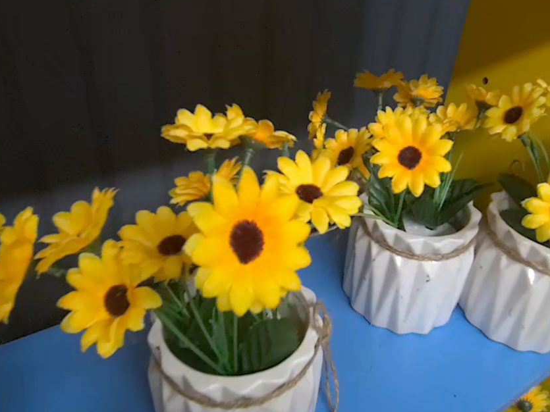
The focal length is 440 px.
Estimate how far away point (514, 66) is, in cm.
35.7
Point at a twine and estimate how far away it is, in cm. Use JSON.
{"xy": [321, 318], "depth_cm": 22.4}
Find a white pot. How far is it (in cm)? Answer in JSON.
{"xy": [527, 307], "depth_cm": 29.9}
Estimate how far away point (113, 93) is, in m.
0.39
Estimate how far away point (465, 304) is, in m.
0.34
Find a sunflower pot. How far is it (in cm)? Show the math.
Location: (409, 266)
Endpoints: (346, 256), (467, 274)
Apparent span = √((467 − 346)² + (274 − 256)²) = 122 px
Physical span ≈ 8.4 cm
Depth = focal length × physical span ÷ apparent span = 440 × 8.4 ÷ 122 = 30.3 cm
